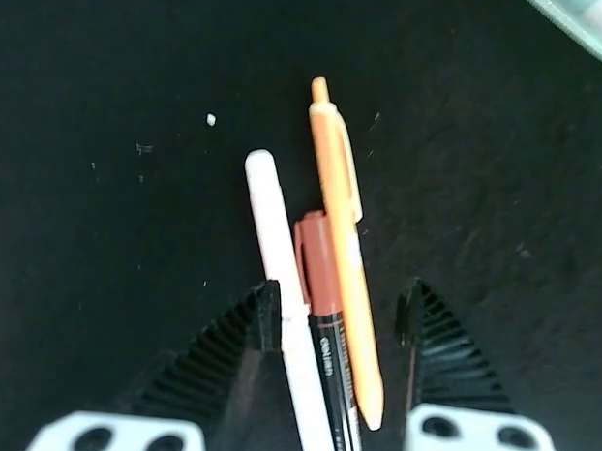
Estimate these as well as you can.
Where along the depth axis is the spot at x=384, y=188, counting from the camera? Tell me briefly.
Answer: That's 199 mm.
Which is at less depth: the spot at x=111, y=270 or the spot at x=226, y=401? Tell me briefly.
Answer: The spot at x=226, y=401 is closest.
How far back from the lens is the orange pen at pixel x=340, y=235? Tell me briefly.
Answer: It's 182 mm away.
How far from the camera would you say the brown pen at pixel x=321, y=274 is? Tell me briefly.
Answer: I'd estimate 181 mm.
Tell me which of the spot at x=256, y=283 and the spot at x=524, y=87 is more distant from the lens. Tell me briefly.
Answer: The spot at x=524, y=87 is the farther one.
